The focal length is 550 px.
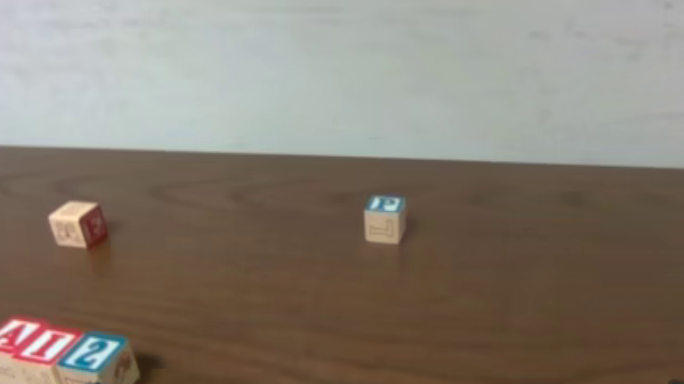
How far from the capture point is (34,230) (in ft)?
1.732

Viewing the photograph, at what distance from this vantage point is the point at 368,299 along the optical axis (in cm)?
40.1

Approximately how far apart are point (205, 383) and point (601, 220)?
1.182 feet

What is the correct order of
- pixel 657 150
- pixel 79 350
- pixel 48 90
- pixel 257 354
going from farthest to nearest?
pixel 48 90, pixel 657 150, pixel 257 354, pixel 79 350

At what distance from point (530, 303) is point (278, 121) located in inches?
15.71

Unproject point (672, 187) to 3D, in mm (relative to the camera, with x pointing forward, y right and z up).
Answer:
(531, 331, 5)

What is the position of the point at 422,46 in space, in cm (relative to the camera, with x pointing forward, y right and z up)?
(60.2, 8.8, 15.7)

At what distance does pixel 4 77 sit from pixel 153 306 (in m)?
0.509

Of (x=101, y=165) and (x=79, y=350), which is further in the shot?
(x=101, y=165)

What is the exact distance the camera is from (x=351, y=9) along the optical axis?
1.985 feet

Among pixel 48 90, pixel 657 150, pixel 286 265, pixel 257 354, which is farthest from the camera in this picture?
pixel 48 90

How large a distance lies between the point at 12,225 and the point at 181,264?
19.9cm

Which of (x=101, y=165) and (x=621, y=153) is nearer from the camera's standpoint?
(x=621, y=153)

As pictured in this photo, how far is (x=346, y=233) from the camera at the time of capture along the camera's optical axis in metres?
0.490

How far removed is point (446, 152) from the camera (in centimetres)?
64.3

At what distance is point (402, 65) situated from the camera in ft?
2.018

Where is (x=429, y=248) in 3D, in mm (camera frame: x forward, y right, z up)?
(458, 74, -48)

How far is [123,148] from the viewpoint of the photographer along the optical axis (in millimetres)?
752

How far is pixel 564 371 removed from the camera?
0.324 metres

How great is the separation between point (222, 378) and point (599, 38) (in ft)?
1.584

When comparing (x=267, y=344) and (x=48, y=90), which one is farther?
(x=48, y=90)

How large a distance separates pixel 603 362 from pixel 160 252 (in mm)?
355

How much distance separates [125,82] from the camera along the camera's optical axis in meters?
0.710
